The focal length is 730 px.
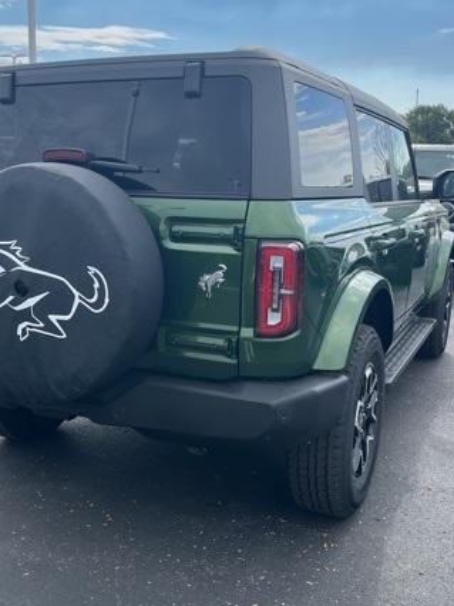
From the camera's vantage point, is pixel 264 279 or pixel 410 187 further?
pixel 410 187

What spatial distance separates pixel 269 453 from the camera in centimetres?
288

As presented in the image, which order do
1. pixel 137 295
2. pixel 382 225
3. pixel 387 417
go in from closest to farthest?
1. pixel 137 295
2. pixel 382 225
3. pixel 387 417

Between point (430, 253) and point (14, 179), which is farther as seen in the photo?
point (430, 253)

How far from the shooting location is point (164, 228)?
2822 mm

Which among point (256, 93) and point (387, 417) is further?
point (387, 417)

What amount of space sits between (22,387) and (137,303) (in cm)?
62

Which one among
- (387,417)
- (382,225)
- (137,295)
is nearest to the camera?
(137,295)

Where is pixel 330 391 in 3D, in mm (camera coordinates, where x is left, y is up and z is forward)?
(-403, -346, 2868)

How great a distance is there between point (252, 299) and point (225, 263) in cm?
17

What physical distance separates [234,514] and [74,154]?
68.7 inches

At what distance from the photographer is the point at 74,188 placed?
2.61 meters

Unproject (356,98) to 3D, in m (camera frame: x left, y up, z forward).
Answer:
(-0.71, 1.12, 4.04)

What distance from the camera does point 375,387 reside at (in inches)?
139

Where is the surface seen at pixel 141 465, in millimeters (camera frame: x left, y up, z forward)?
(447, -852, 3799)

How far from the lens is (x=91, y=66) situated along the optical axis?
124 inches

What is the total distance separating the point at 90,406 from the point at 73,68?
1.48 m

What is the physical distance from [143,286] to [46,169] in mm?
570

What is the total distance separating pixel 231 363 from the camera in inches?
110

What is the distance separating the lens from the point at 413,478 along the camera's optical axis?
3.80 metres

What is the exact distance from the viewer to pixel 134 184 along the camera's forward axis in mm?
2944

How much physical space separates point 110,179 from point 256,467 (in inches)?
68.3

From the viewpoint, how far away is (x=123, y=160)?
299 cm
